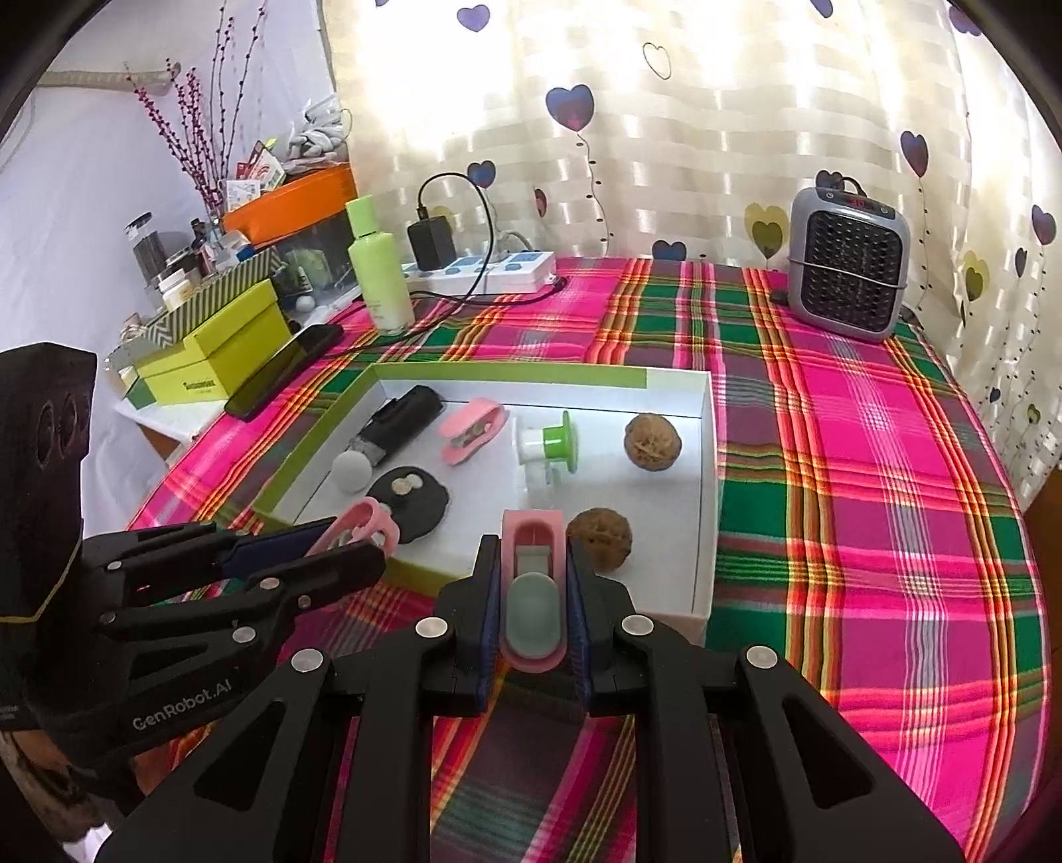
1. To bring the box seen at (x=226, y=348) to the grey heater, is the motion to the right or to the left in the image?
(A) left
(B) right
B
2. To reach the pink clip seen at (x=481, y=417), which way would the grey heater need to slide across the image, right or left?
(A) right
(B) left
B
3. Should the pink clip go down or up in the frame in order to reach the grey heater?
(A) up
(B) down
A
